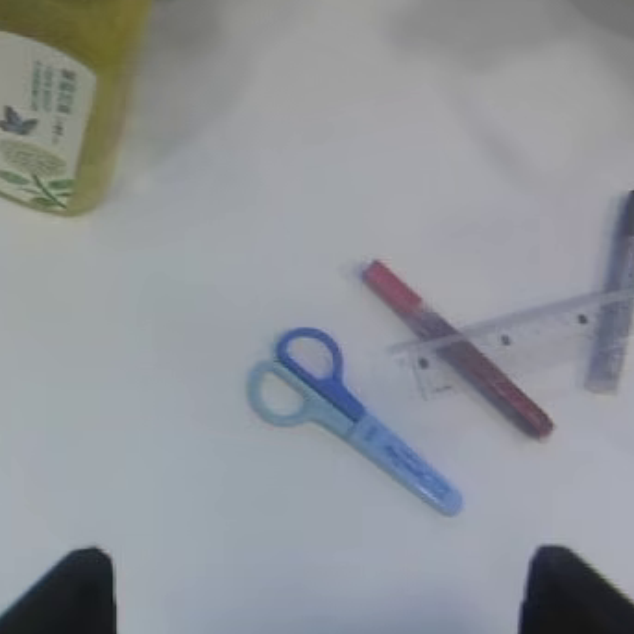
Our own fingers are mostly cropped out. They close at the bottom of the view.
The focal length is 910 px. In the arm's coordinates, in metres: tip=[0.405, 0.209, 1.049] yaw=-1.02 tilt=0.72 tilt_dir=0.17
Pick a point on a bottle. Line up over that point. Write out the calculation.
Bottle: pixel (54, 23)
Spot straight below the gripper: (97, 627)
Error right in the image: about -0.042 m
Error up in the image: about 0.196 m
Image right, in the arm's axes = (cos(yaw), sin(yaw)) = (cos(-1.02), sin(-1.02)) = (0.523, -0.852)
Image up, in the arm's axes = (-sin(yaw), cos(yaw)) = (0.852, 0.523)
Move = error right * image right + error up * image up = -0.042 * (0.523, -0.852) + 0.196 * (0.852, 0.523) = (0.145, 0.138) m
New position = tip + move = (0.405, 0.209) + (0.145, 0.138) = (0.550, 0.347) m
Length of the move = sqrt(0.145^2 + 0.138^2) = 0.200 m
Already lined up (within 0.02 m)? 0.200 >= 0.02, so no
